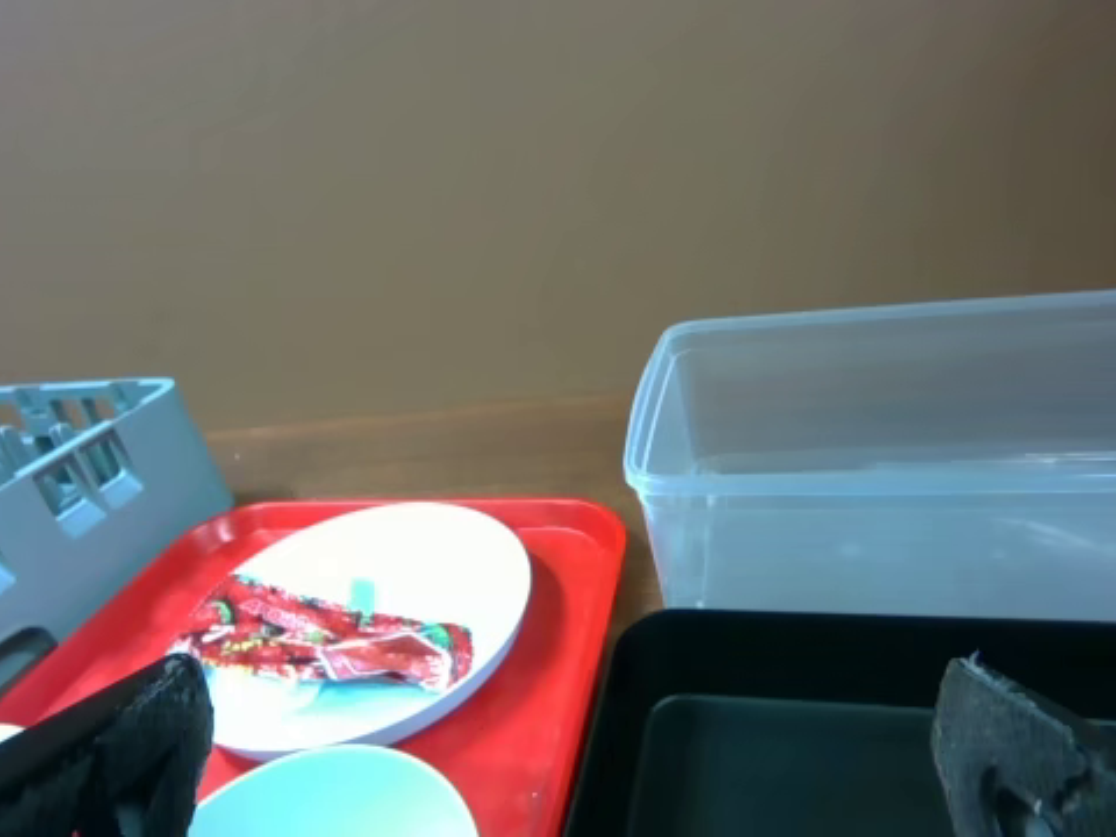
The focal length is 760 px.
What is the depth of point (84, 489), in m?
0.45
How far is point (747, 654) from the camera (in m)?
0.31
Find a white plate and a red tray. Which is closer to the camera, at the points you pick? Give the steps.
White plate: at (354, 789), depth: about 26.3 cm
Red tray: at (503, 745), depth: about 31.6 cm
Comparison: 26.3 < 31.6
Closer to the camera: white plate
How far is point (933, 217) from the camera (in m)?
0.55
